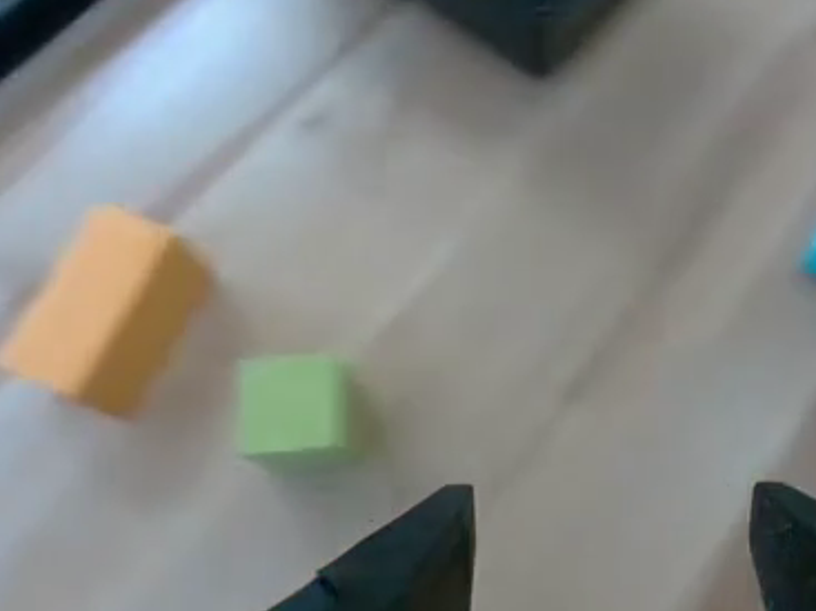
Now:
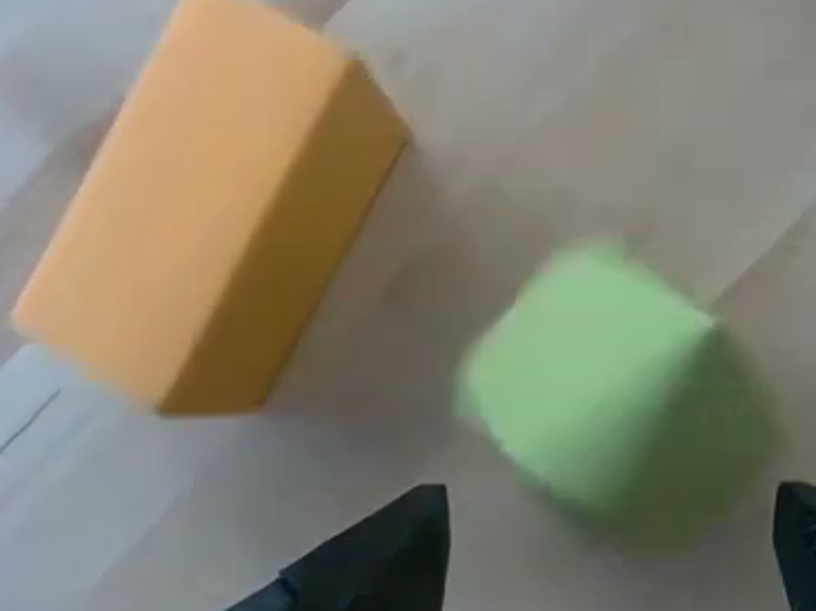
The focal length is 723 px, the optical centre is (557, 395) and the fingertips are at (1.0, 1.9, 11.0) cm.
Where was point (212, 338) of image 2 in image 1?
[99, 371]
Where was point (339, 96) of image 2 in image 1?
[166, 255]
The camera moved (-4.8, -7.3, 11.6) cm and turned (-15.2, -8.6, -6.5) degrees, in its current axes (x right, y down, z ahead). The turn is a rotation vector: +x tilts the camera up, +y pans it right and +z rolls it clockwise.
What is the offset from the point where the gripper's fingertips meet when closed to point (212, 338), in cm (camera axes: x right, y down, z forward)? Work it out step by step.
In image 1: (99, 371)
Lens distortion: small
Without the rotation = (99, 371) rotated by (15.2, 8.6, 6.5) degrees = (236, 137)
Parallax in y = 137 - 338 = -201 px
Pixels from centre = 137 - 395 = -258 px
Depth = (focal length * move down - pixels from centre * move ahead) / parallax = (723 * (-7.3) - (-258) * 11.6) / (-201) = (-5277.9 - (-2992.8)) / (-201) = -2285.1 / (-201) = 11.4 cm
Right of the camera = (x - centre x) * depth / focal length = (212 - 557) * 11.4 / 723 = -5.4 cm
Down from the camera = (y - centre y) * depth / focal length = (338 - 395) * 11.4 / 723 = -0.9 cm
From the fingertips = (right, down, depth) - fingertips = (-5.4, -0.9, 11.4) - (1.0, 1.9, 11.0) = (-6.4, -2.8, 0.4) cm
Is that point where the fingertips would close? no
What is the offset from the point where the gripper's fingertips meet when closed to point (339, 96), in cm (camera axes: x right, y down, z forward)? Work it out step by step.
In image 1: (166, 255)
Lens distortion: small
Without the rotation = (166, 255) rotated by (15.2, 8.6, 6.5) degrees = (296, 17)
Parallax in y = 17 - 96 = -79 px
Pixels from centre = 17 - 395 = -378 px
Depth = (focal length * move down - pixels from centre * move ahead) / parallax = (723 * (-7.3) - (-378) * 11.6) / (-79) = (-5277.9 - (-4384.8)) / (-79) = -893.1 / (-79) = 11.3 cm
Right of the camera = (x - centre x) * depth / focal length = (339 - 557) * 11.3 / 723 = -3.4 cm
Down from the camera = (y - centre y) * depth / focal length = (96 - 395) * 11.3 / 723 = -4.7 cm
From the fingertips = (right, down, depth) - fingertips = (-3.4, -4.7, 11.3) - (1.0, 1.9, 11.0) = (-4.4, -6.6, 0.3) cm
Is that point where the fingertips would close? no
